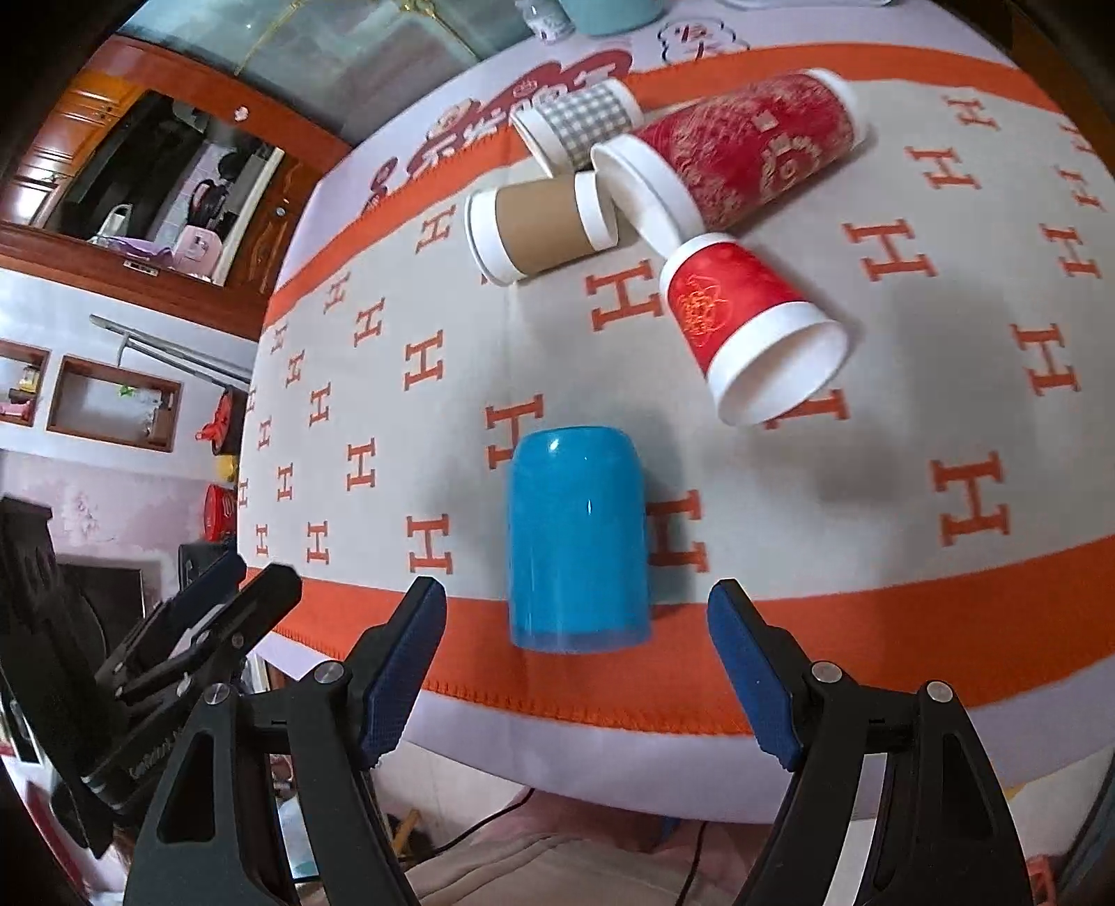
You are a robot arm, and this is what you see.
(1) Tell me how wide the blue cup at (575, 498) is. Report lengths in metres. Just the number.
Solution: 0.068
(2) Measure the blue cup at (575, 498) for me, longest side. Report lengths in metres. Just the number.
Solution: 0.107
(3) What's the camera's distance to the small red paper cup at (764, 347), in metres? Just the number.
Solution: 0.152
